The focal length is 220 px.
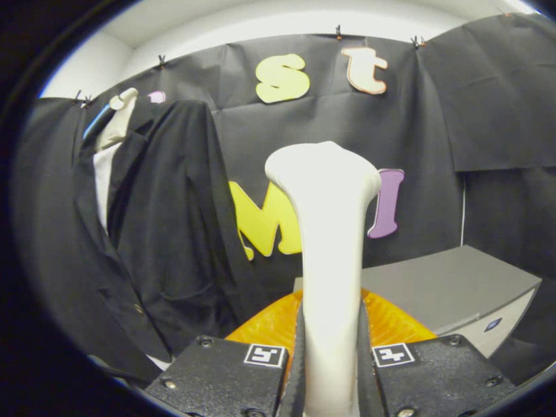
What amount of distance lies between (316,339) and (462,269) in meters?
0.494

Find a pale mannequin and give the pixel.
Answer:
(114,131)

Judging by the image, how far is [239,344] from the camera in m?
0.070

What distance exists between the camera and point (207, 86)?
674 millimetres

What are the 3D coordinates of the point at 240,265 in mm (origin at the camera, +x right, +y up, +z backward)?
(-65, -104, -338)

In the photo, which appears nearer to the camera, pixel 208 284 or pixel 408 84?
pixel 208 284

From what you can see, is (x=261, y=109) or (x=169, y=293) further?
(x=261, y=109)

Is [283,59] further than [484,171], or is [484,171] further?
[283,59]

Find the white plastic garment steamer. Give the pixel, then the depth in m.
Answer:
(328, 242), 0.124 m

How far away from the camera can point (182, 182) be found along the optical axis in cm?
31.6

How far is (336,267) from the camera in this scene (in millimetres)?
116

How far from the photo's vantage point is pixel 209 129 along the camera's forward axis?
35.6 centimetres

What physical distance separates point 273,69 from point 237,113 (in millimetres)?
246

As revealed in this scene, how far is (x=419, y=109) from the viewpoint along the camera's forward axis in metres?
0.652

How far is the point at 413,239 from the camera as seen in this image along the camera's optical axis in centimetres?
75.8

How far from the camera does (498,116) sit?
0.343 meters

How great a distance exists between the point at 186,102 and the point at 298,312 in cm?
41.6

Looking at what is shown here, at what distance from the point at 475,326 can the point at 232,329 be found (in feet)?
1.382

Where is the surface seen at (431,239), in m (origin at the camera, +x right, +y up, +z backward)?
(0.637, -0.157, -0.732)
